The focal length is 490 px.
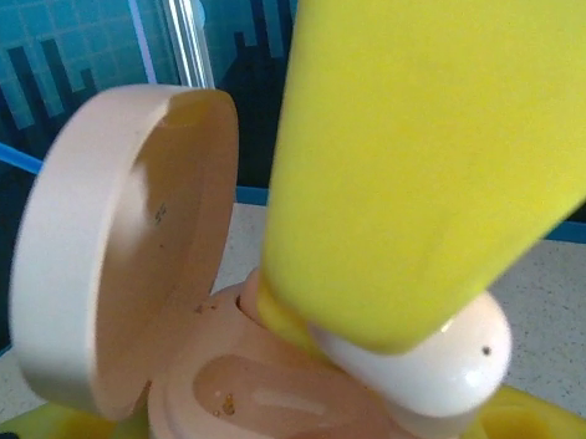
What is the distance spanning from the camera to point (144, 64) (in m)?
0.701

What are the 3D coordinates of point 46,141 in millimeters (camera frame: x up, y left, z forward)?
(95, 298, 584)

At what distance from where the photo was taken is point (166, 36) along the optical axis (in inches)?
28.67

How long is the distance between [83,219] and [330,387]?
3.4cm

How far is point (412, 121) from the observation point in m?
0.034

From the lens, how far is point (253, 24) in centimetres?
70.0

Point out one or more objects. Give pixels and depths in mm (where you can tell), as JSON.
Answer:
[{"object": "open case", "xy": [123, 274]}, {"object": "earbud", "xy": [446, 368], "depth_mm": 43}]

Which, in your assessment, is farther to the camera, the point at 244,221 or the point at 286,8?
the point at 244,221

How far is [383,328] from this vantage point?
0.040m

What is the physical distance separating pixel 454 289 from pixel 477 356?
1.0cm

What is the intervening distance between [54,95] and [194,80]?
0.237 m

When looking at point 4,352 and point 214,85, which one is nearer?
point 4,352

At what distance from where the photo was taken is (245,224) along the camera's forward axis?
72.4 cm

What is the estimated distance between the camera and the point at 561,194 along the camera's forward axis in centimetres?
3.3

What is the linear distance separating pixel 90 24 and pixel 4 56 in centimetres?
12.7

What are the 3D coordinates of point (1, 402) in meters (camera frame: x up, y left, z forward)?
(-0.178, 0.283, 0.472)

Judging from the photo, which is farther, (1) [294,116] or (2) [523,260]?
(2) [523,260]

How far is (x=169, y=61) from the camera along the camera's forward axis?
0.743m
